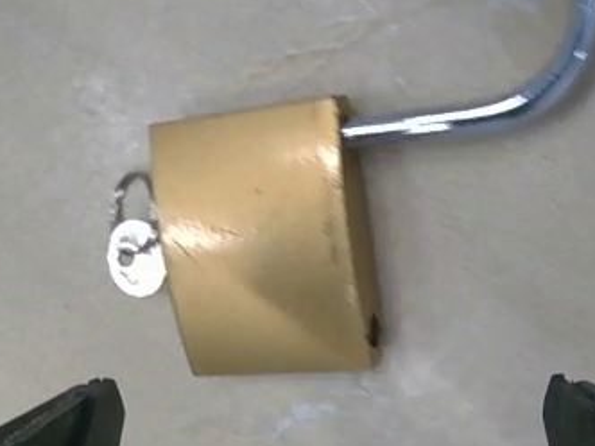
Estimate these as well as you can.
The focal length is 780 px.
How far away from the viewer does the point at column 278, row 312 sit? Tell me briefly. Estimated at 7.6 in.
Calculate the distance from the point at column 586, row 325 to the point at column 180, row 172. Answer in a sentence. That's roughly 4.1 in.
please estimate depth for the point at column 517, row 385
Tell me briefly. Somewhere near 7.5 in.
More than 3 in between the camera and the point at column 328, row 34? True or false? True.
Camera-to-point at column 359, row 301 range? Tell me briefly. Depth: 7.3 in.
camera to the point at column 439, row 276 distance pls
Answer in a sentence. The depth is 7.6 in.
Report the depth value at the point at column 180, row 172. Answer in a sentence. It's about 7.7 in away.
